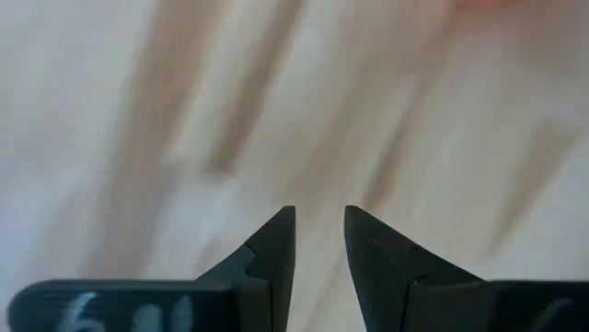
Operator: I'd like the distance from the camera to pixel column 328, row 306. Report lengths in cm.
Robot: 21.4 cm
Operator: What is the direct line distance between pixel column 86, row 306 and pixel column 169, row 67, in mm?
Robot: 184 mm
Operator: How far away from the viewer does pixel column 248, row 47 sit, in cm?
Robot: 19.4 cm
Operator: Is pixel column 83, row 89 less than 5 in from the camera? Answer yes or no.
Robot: no
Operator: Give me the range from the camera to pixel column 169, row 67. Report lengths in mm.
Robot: 191 mm
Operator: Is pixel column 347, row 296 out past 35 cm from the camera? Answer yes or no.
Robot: no
